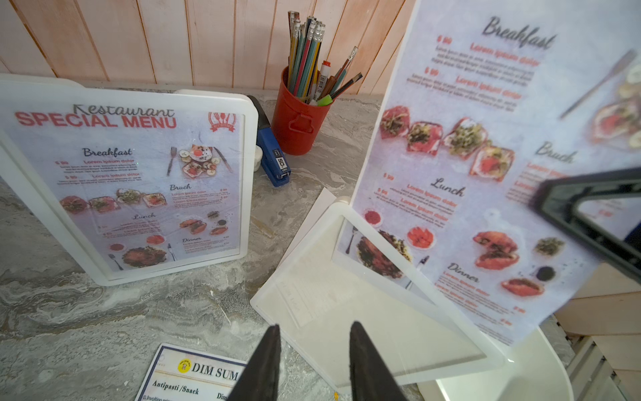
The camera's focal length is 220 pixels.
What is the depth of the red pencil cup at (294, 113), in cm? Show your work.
Physical size ~ 8.1 cm
Endpoints: (276, 105), (320, 126)
Size in the image = sqrt((320 - 276)**2 + (126 - 105)**2) = 49 px
Depth = focal length * physical size / size in the image = 220 * 8.1 / 49 = 36.4 cm
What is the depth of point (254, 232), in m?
0.347
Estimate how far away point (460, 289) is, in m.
0.149
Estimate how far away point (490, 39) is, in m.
0.107
